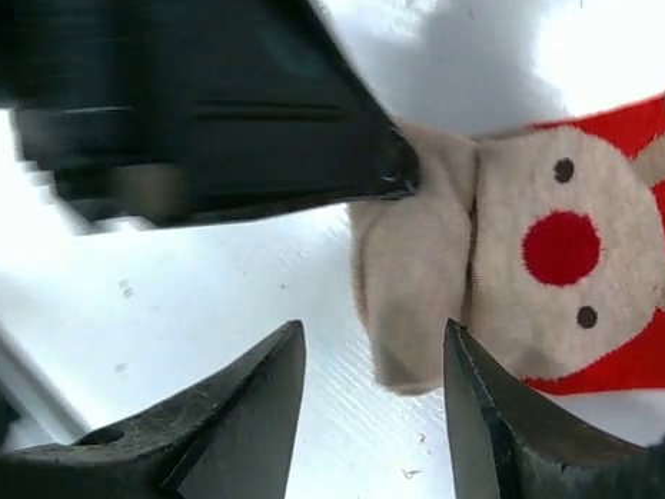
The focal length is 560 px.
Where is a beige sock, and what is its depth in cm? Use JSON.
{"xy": [411, 242], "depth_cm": 16.9}
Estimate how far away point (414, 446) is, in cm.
20.4
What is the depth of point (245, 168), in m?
0.126
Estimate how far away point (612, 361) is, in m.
0.163
